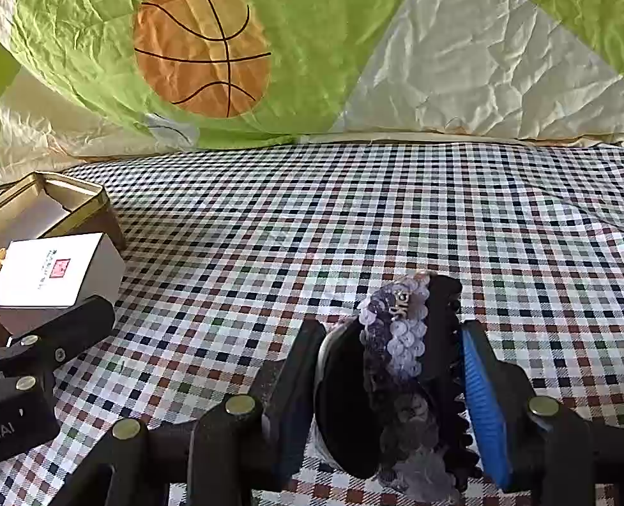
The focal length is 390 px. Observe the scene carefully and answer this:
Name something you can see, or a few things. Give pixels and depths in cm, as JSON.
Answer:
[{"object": "checked cloth", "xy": [511, 224], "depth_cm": 26.1}]

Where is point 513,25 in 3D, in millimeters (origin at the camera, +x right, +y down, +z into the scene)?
(180, -215, 286)

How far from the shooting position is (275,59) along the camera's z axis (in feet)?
1.129

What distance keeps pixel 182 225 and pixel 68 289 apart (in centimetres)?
18.1

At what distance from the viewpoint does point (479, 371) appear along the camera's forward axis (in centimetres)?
8.7

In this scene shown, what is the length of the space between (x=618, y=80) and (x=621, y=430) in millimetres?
403

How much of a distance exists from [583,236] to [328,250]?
0.188 m

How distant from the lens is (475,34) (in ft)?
0.986

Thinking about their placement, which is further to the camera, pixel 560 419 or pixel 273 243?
pixel 273 243

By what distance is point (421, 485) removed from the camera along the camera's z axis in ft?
0.293

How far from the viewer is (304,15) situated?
12.42 inches

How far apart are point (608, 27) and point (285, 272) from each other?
38.5 centimetres

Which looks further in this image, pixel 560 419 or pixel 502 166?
pixel 502 166

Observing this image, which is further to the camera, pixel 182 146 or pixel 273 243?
pixel 182 146

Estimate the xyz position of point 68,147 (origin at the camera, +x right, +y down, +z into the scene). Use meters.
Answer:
(-0.353, -0.137, 0.464)

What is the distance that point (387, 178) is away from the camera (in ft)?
1.099

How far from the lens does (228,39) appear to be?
337mm

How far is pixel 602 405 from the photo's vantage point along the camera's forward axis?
137 millimetres
